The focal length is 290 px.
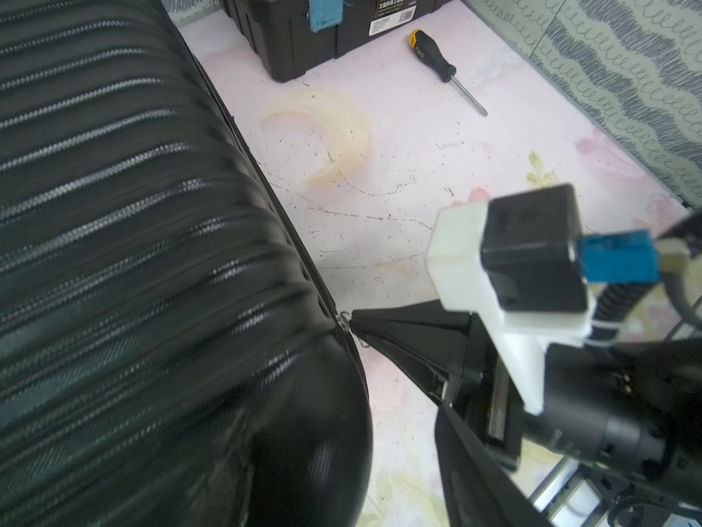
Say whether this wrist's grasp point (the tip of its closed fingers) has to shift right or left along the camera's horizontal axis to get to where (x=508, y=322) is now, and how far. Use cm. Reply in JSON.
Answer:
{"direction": "right", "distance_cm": 5.6}

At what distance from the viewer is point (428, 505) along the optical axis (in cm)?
27.9

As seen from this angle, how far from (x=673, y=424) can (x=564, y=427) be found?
3.8 cm

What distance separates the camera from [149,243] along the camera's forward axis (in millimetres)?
110

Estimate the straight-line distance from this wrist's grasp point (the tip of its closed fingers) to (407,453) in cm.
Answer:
23.6

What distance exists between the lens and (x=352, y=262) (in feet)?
1.112

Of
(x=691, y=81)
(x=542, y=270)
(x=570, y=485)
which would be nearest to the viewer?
(x=542, y=270)

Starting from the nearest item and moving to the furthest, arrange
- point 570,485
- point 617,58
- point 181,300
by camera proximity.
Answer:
1. point 181,300
2. point 570,485
3. point 617,58

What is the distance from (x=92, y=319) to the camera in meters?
0.099

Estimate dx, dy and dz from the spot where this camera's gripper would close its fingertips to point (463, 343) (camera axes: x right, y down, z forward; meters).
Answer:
(0.059, -0.010, 0.057)

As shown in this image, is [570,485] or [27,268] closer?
[27,268]

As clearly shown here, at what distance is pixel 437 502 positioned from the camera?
11.00 inches

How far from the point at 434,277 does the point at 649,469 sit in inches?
5.03

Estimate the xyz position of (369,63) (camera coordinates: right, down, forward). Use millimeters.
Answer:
(26, -271, 422)

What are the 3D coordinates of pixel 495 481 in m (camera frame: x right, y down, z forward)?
(0.032, 0.045, 0.067)

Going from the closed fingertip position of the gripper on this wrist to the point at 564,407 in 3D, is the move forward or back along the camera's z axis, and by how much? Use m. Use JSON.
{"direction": "forward", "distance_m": 0.042}

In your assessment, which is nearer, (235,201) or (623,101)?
(235,201)

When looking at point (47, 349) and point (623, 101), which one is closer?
point (47, 349)

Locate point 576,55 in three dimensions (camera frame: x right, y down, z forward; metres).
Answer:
(0.343, -0.296, 0.448)

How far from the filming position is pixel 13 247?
0.326 feet

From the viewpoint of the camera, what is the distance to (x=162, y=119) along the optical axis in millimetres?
127

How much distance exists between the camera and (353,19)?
38.5 cm

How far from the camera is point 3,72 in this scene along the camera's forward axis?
0.116 meters

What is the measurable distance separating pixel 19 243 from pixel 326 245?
25.8cm

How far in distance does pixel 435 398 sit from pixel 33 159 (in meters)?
0.221

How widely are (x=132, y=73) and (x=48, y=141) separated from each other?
0.045 m

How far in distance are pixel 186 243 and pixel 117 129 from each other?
0.183ft
